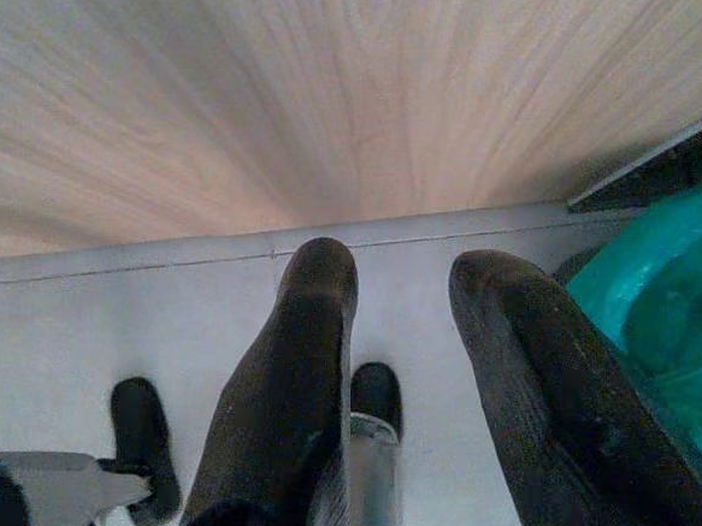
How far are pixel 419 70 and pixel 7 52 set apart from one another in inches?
7.24

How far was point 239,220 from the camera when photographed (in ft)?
1.798

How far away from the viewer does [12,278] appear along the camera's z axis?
26.78 inches

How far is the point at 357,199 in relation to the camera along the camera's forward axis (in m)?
0.498

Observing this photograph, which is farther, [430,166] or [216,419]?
[430,166]

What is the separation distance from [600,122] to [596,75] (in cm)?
8.7

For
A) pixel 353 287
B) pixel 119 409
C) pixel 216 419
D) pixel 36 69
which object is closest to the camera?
pixel 216 419

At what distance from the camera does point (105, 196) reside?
394 millimetres

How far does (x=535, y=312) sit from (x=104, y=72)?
0.220 meters

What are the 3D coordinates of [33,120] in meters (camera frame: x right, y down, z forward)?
(-0.168, -0.075, 0.250)

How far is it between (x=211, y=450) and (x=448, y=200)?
0.503 m

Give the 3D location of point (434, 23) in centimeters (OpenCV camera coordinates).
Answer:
(3.6, -10.5, 20.7)

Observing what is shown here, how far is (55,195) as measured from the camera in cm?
38.0

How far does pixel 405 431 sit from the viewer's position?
24.69 inches

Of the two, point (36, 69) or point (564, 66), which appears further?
point (564, 66)

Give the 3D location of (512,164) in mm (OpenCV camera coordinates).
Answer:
(143, -88, 425)

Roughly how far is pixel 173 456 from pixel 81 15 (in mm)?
599

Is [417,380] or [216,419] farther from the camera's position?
[417,380]

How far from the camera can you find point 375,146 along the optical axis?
35.0 cm

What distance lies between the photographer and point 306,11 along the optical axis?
0.190 metres

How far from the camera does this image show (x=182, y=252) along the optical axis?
66.9 cm

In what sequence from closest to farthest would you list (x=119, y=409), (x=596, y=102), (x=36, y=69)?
1. (x=36, y=69)
2. (x=596, y=102)
3. (x=119, y=409)

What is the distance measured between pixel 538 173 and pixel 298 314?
0.446 metres
